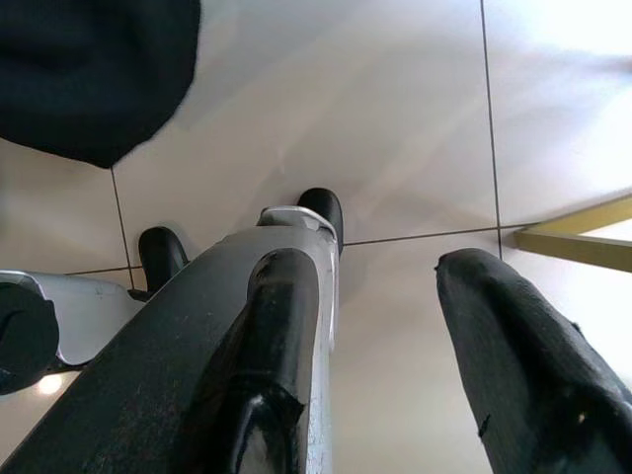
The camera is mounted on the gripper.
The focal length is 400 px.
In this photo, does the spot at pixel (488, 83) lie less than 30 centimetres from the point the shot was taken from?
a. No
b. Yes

a.

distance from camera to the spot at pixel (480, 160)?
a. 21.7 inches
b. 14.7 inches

a.

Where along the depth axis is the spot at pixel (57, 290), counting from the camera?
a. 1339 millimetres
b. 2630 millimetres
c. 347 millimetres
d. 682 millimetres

c.

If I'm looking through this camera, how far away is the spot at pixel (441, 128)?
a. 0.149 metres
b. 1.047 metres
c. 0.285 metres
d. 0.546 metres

d.

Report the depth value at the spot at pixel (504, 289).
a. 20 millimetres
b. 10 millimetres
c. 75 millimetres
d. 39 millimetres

c.

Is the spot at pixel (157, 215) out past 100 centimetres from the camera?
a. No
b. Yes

a.

